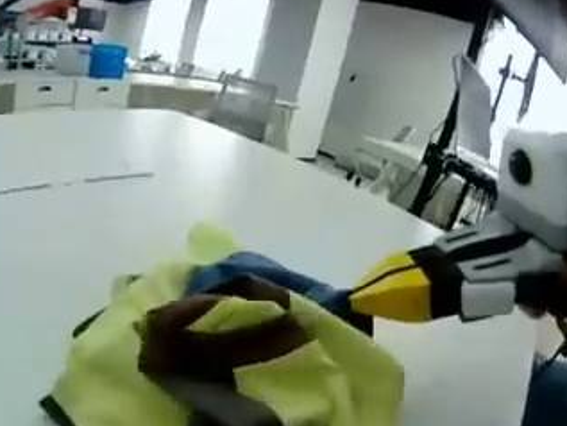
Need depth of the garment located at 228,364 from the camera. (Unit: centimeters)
16.4 centimeters

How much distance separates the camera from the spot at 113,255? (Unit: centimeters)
32.7 centimeters

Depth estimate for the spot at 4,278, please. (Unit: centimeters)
24.7 centimeters

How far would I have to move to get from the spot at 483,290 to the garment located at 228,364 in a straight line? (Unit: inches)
5.8 inches

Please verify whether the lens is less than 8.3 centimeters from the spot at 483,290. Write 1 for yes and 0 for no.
0

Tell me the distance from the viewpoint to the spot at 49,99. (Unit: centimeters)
194.6 centimeters

